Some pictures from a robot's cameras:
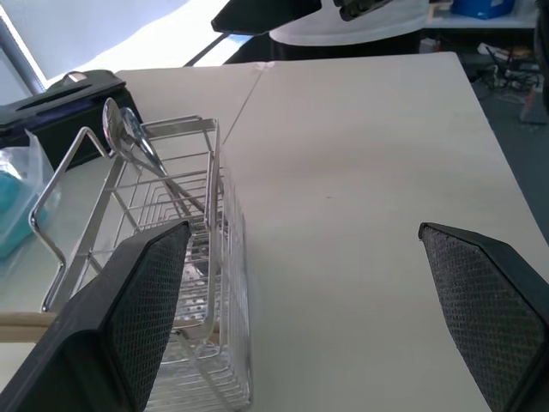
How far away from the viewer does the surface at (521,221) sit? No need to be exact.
337 millimeters
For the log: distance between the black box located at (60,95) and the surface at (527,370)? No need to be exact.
665 millimeters
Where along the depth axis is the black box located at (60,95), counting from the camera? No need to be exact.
550 millimeters
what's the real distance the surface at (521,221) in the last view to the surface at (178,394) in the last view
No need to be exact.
348 millimeters
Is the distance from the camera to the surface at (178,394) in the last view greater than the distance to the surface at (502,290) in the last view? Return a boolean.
true
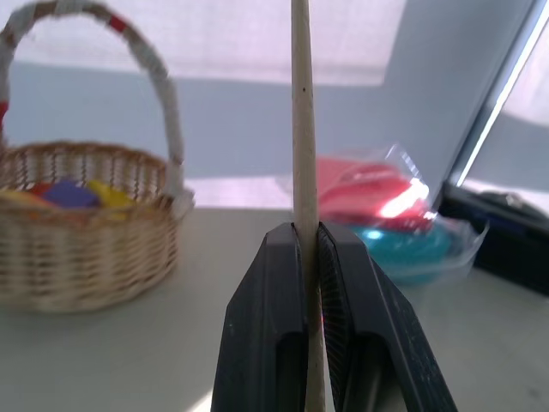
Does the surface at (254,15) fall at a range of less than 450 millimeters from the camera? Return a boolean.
false
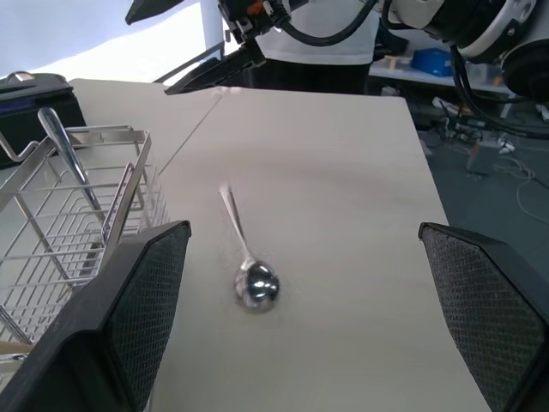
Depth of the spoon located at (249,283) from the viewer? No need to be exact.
319 millimeters
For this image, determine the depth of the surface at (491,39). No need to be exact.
261 millimeters
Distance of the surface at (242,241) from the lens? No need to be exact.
363 millimeters
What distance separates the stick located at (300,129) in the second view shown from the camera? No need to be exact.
100 millimeters
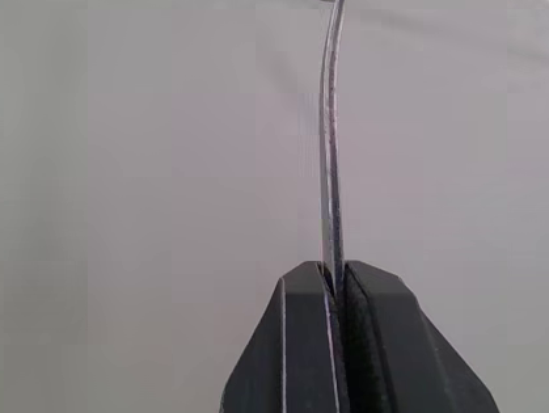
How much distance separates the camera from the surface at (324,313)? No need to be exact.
74 millimeters
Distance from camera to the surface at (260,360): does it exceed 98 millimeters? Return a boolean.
false
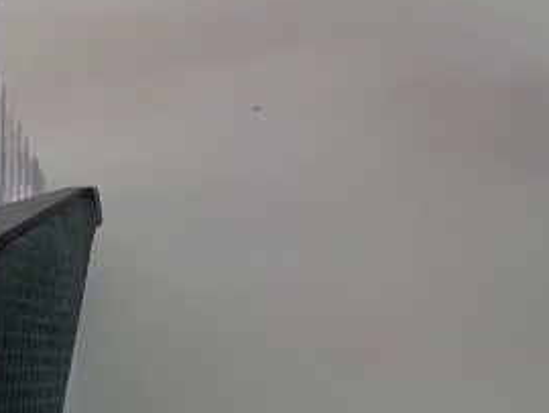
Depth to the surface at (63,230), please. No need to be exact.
92 millimeters
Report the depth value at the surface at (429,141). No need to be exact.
363 millimeters
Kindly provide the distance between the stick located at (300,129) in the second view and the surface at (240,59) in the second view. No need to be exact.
609 millimeters
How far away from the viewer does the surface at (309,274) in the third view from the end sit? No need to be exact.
329 millimeters
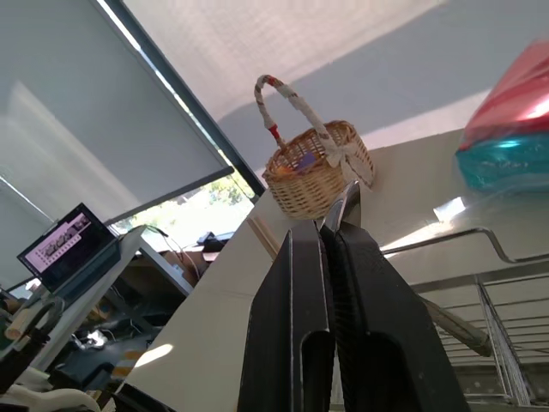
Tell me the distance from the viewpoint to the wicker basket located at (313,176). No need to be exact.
589 millimeters
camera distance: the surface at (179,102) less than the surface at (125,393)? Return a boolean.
false
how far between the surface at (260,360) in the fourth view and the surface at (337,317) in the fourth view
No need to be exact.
15 millimeters
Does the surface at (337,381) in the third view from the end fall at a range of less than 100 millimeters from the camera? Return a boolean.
true
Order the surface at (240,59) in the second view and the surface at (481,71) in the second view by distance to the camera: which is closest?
the surface at (240,59) in the second view
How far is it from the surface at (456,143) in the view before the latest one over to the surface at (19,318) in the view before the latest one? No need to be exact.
304 millimeters
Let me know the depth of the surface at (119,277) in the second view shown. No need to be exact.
316 millimeters
